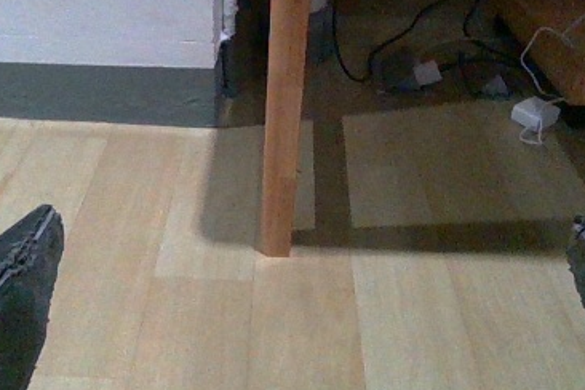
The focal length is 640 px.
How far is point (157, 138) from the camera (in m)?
1.04
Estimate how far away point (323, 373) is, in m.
0.68
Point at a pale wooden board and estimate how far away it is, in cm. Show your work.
Pixel: (448, 163)
Endpoints: (347, 166), (567, 160)
Size in pixels = √((567 - 347)² + (166 - 160)²) = 220 px
Real size ≈ 35.5 cm
Distance = focal length · real size / size in pixels = 640 · 35.5 / 220 = 103.3 cm
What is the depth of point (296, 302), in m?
0.76
